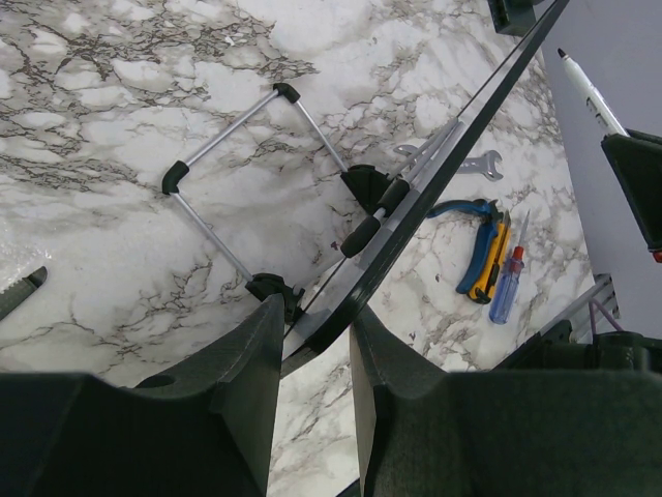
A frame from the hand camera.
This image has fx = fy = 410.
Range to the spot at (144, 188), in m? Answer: Approx. 0.279 meters
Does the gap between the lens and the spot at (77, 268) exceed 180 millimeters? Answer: Yes
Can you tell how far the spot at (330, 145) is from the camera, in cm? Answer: Approx. 38.5 centimeters
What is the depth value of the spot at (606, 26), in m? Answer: Approx. 0.676 meters
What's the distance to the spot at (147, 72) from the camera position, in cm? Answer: Approx. 28.9 centimeters
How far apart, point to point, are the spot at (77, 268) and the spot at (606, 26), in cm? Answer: Approx. 84.7 centimeters
